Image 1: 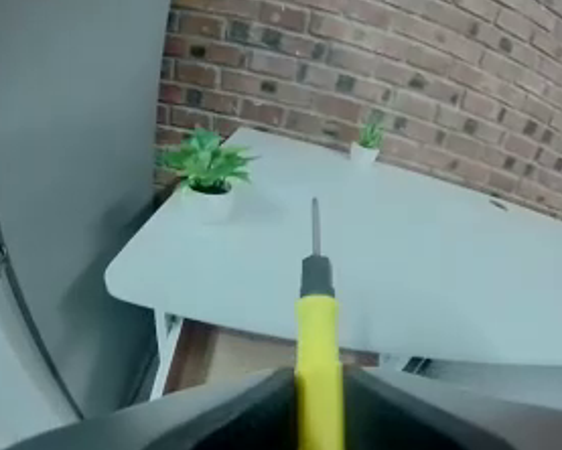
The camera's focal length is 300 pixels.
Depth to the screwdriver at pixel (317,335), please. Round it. Approx. 11 cm.
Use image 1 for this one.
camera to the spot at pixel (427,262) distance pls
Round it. Approx. 39 cm.
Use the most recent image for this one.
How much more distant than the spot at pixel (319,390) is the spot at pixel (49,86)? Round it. Approx. 22 cm.
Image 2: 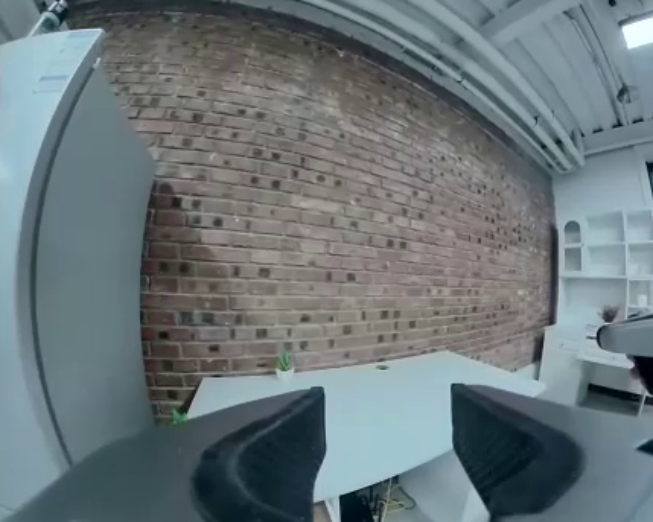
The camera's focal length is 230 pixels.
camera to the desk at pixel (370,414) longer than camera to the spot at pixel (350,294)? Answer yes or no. No.
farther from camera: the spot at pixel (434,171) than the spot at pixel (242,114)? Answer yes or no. Yes.
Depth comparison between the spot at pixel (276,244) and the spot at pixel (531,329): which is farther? The spot at pixel (531,329).
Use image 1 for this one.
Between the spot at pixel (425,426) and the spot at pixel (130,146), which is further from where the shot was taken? The spot at pixel (130,146).
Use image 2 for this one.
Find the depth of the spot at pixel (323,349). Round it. Approx. 94 cm.
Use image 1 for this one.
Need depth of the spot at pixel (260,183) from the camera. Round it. Approx. 49 cm.
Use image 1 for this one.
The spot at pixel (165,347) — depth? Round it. Approx. 37 cm.
